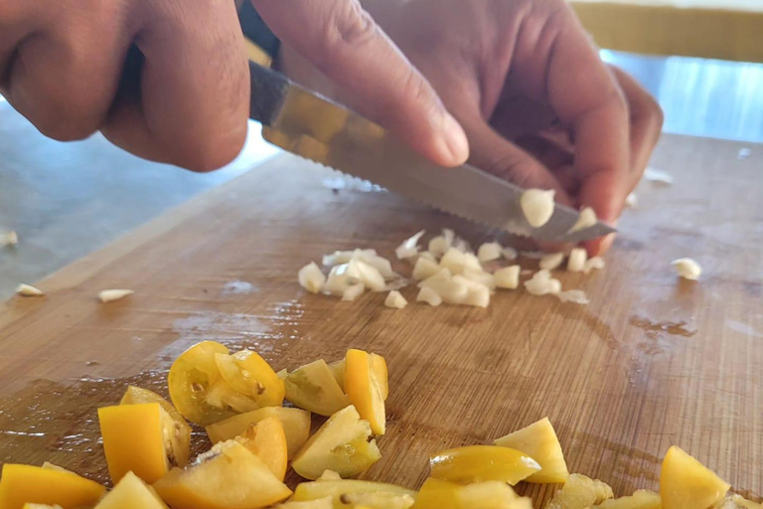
> what is distance of the knife to the camera
(A) 12.5 cm (B) 32.7 cm (C) 20.2 cm (D) 7.7 cm
B
> what is distance of the tomato slice located at (200, 385) to the camera
(A) 24.3 cm (B) 39.0 cm (C) 15.1 cm
A
> what is distance of the surface at (363, 225) to the camera
(A) 21.7 cm (B) 58.3 cm (C) 35.6 cm (D) 13.2 cm
C
> what is distance of the knife handle located at (266, 93) to the camera
(A) 66.9 cm (B) 30.7 cm
B
> what is distance of the surface at (655, 415) to the camera
(A) 25.2 cm (B) 43.7 cm
A
